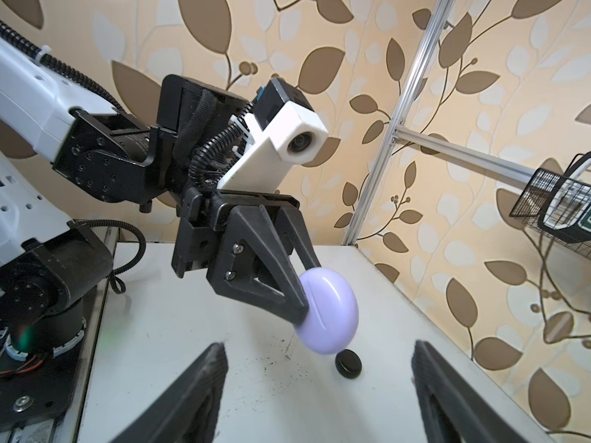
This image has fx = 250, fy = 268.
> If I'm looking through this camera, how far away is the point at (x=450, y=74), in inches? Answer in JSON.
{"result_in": 27.1}
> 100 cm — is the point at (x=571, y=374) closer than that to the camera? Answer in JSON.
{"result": true}
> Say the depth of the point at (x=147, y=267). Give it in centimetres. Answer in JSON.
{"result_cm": 53.8}
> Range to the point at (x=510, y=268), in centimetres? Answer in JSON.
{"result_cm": 53.4}
